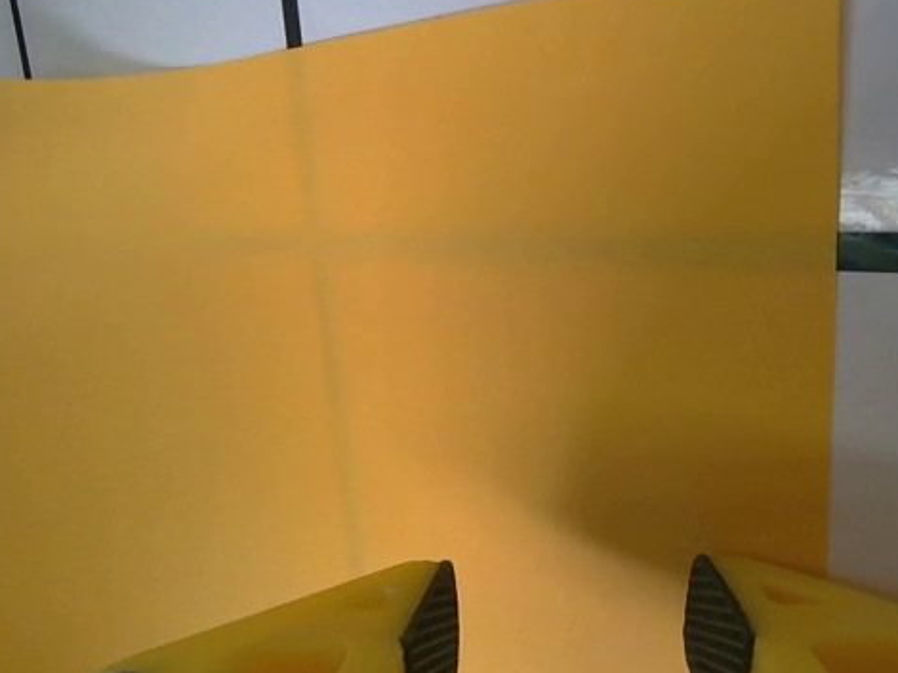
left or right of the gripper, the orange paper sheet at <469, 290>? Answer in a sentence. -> Compared with the jaws, the orange paper sheet at <469, 290> is off to the left.
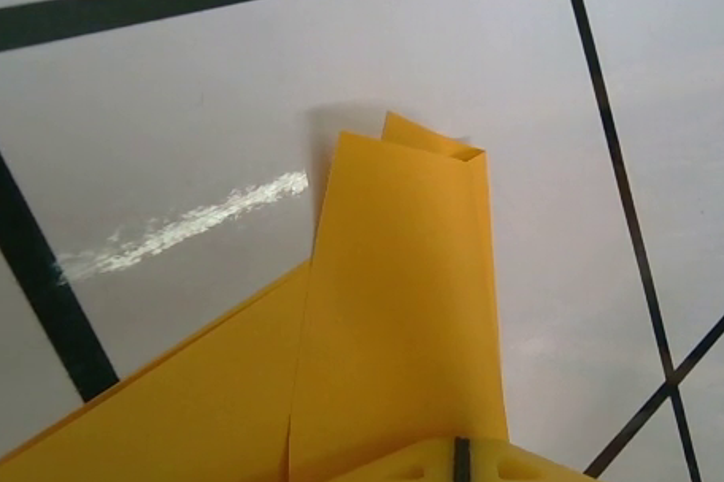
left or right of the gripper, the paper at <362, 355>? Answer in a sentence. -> Compared with the jaws, the paper at <362, 355> is off to the left.
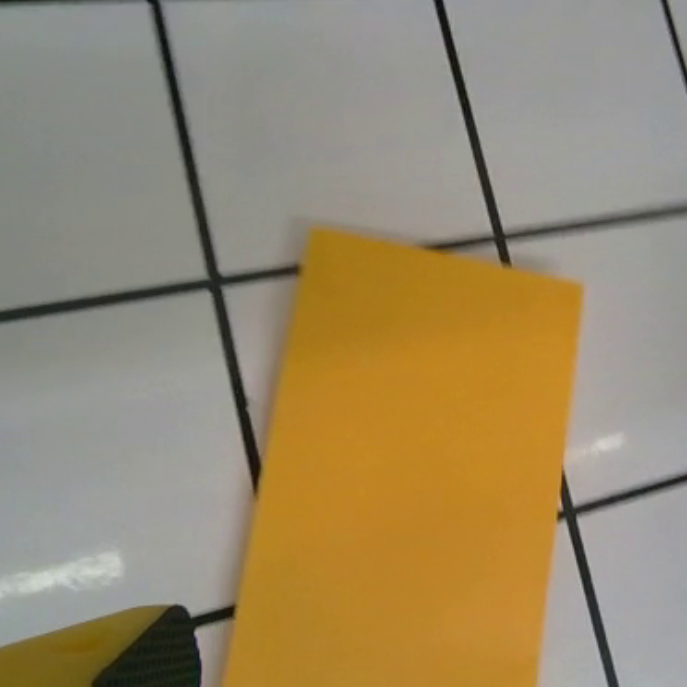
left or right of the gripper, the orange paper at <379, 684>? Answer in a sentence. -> Compared with the jaws, the orange paper at <379, 684> is off to the left.
